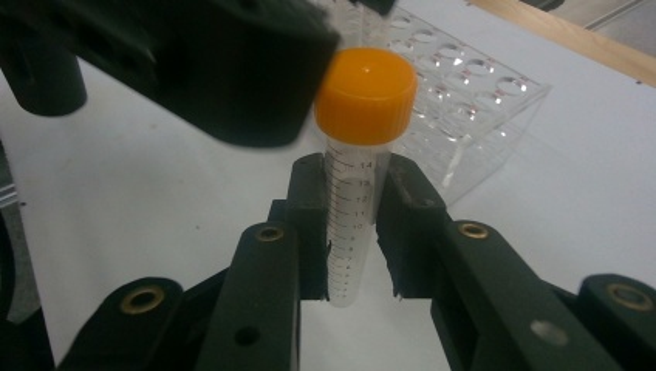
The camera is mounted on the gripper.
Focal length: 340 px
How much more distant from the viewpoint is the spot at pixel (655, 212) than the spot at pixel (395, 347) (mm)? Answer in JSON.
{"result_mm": 50}

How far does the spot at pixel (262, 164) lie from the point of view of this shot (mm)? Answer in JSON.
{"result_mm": 258}

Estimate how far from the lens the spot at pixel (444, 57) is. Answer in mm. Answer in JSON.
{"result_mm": 221}

